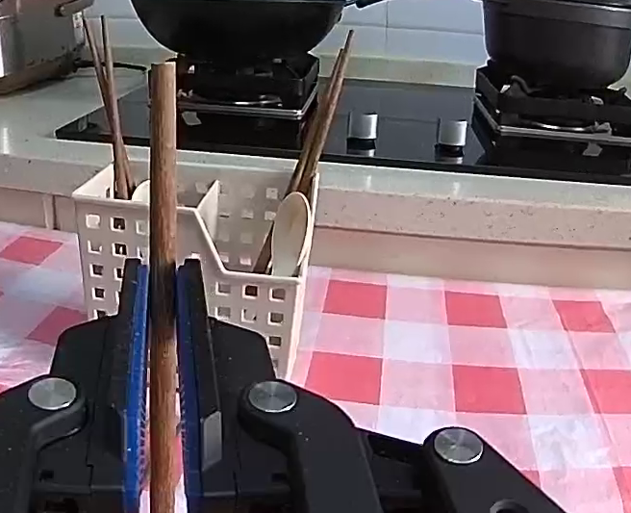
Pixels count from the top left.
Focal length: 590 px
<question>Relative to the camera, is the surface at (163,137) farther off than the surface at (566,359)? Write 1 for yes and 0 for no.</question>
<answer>0</answer>
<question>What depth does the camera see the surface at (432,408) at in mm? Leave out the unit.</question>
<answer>425</answer>
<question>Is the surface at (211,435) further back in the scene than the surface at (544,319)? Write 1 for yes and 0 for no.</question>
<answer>0</answer>
